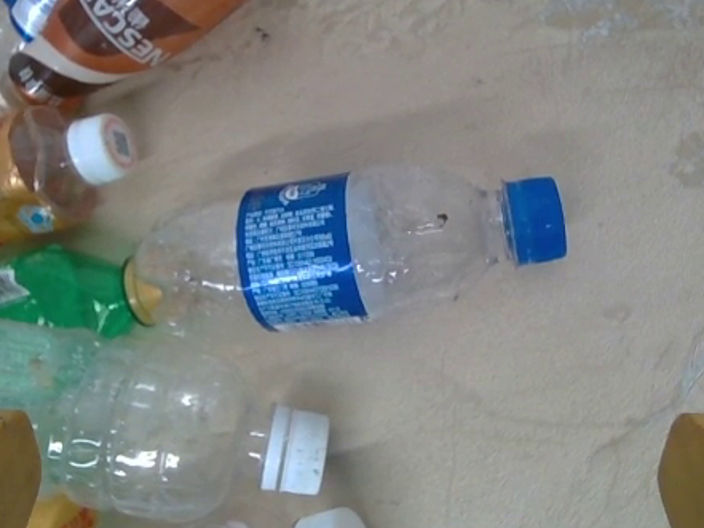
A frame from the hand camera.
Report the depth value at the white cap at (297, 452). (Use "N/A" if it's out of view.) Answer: I'd say 23.4 centimeters.
